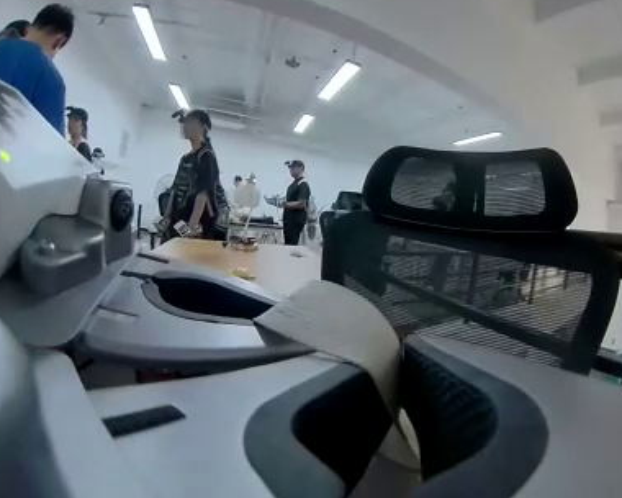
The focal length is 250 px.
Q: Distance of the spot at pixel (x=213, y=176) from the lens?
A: Estimated at 165.2 centimetres.
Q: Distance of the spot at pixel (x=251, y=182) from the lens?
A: Estimated at 135.2 centimetres.
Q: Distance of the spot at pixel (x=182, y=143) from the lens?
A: Estimated at 549.3 centimetres.
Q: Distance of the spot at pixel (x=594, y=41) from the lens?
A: Estimated at 107.3 centimetres.
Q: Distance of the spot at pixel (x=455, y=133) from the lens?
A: Estimated at 438.1 centimetres.
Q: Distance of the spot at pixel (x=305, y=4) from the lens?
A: Estimated at 109.3 centimetres.
